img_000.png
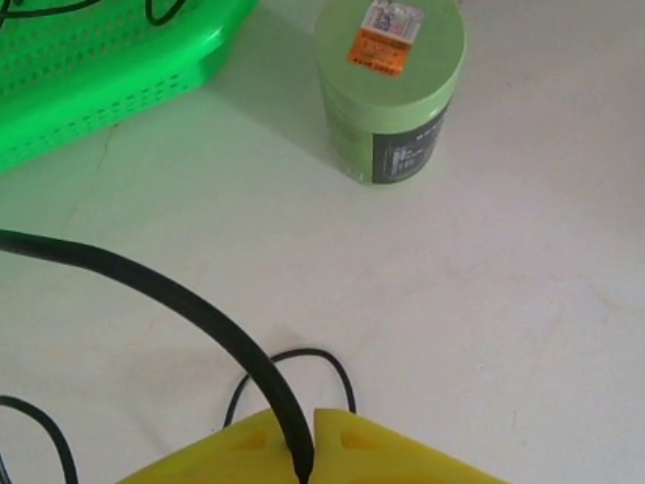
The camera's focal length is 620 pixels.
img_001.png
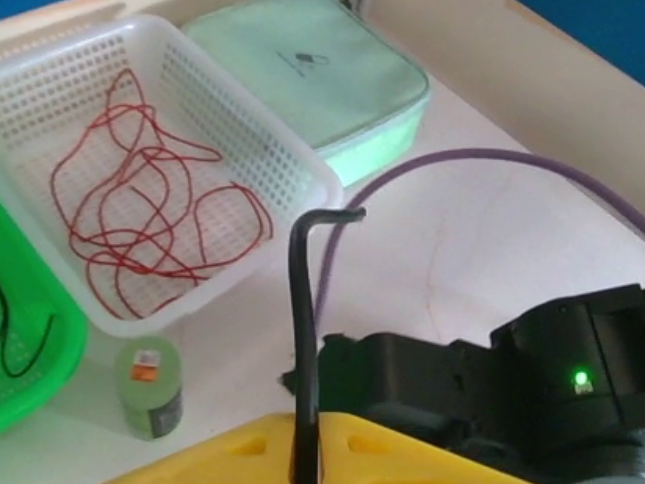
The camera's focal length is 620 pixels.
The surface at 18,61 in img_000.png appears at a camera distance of 318 millimetres.
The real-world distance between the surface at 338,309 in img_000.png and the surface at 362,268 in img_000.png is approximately 22 millimetres.
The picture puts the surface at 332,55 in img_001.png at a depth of 729 millimetres.
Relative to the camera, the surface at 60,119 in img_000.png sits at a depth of 221 millimetres.
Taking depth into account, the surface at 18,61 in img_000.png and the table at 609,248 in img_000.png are 311 millimetres apart.
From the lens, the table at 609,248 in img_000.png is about 284 millimetres away.
